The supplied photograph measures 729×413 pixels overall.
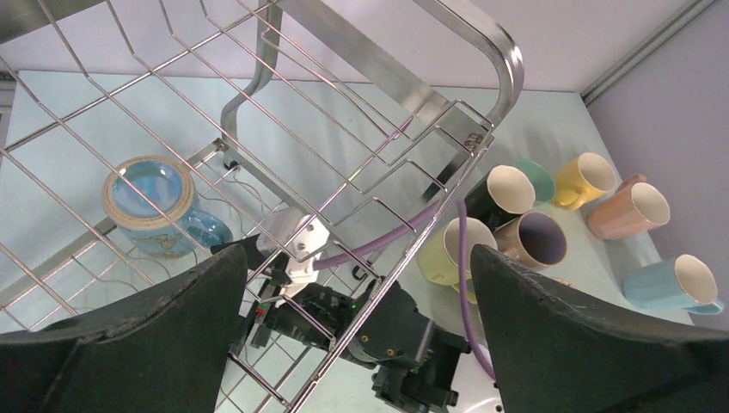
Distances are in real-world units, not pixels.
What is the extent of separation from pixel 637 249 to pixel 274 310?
29.63 inches

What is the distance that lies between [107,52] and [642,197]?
91.3 cm

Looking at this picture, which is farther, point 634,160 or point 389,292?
point 634,160

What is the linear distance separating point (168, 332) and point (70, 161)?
0.576 m

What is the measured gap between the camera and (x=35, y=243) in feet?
1.508

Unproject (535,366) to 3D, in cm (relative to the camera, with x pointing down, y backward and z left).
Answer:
(4.0, -9.3, -4.3)

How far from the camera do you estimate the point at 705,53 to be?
2.272 ft

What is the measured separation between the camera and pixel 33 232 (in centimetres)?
46.4

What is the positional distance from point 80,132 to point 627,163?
41.94 inches

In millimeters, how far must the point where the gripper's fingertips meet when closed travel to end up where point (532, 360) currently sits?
74

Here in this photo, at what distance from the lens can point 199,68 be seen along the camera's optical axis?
2.016ft

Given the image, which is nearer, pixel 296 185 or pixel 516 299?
pixel 516 299

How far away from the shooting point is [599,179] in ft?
2.160

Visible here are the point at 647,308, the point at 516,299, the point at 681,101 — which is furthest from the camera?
the point at 681,101

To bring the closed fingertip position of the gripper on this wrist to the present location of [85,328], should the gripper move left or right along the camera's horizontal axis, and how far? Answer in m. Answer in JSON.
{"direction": "left", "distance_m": 0.052}

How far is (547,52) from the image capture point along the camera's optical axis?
2.434 ft

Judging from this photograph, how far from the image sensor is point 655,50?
76.4 centimetres

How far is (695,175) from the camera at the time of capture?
0.721m

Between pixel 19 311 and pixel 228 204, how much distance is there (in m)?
0.259

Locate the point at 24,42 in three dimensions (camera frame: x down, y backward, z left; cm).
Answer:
(-23.4, -52.0, 48.4)

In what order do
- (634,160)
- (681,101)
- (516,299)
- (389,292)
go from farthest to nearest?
(634,160)
(681,101)
(389,292)
(516,299)

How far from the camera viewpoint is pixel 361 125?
0.679 metres

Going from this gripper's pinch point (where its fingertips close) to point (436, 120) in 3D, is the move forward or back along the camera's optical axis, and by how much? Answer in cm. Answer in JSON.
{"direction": "forward", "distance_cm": 9.2}

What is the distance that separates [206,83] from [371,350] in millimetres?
547

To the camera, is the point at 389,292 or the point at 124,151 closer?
the point at 389,292

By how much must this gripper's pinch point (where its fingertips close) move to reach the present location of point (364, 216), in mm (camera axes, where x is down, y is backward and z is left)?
(-4, -455, 3)

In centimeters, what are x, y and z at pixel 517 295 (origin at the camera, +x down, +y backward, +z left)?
(2.4, -10.3, -4.2)
